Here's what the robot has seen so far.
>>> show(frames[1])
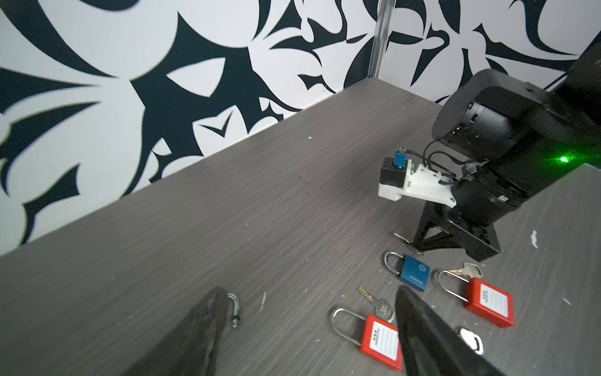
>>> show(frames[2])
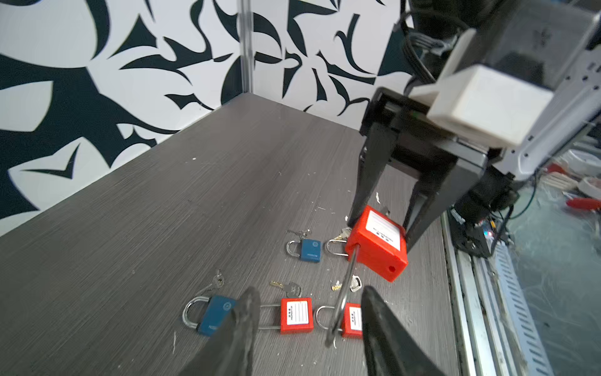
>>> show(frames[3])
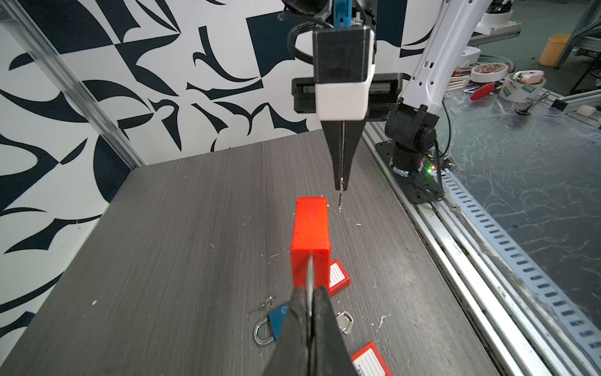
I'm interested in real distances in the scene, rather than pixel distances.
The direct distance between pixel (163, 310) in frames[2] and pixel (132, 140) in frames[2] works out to 15.5 inches.
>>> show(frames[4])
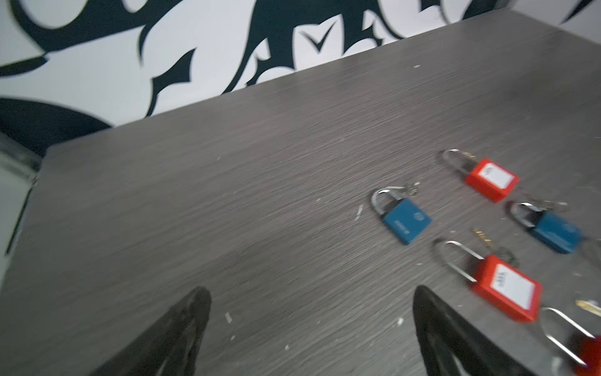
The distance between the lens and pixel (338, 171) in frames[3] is 8.4 inches.
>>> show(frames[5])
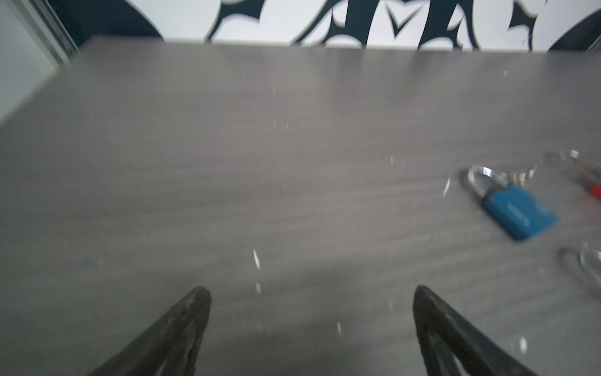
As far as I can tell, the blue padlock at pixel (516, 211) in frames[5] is 7.0 inches from the camera.
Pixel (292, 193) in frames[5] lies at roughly 7.4 inches from the camera.
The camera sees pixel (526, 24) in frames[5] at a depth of 19.0 inches.
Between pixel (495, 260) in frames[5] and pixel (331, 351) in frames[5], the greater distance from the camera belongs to pixel (495, 260) in frames[5].
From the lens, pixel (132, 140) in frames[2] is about 19.7 inches away.
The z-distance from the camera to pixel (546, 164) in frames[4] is 12.0 inches.
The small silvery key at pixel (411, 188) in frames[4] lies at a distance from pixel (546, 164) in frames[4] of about 8.1 inches.
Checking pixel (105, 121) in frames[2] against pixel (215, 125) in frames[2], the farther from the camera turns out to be pixel (215, 125) in frames[2].
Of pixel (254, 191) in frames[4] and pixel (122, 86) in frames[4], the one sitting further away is pixel (122, 86) in frames[4].
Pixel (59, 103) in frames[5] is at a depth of 9.3 inches.
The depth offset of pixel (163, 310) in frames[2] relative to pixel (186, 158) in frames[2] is -8.7 inches.
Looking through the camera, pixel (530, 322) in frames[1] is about 10.9 inches away.
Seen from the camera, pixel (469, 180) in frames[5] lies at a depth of 8.5 inches.
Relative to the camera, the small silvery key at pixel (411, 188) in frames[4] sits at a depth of 11.6 inches.
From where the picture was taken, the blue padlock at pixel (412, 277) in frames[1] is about 11.9 inches away.
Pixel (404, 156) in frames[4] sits 12.8 inches from the camera.
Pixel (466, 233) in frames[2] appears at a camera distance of 18.1 inches.
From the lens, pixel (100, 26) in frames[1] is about 12.1 inches away.
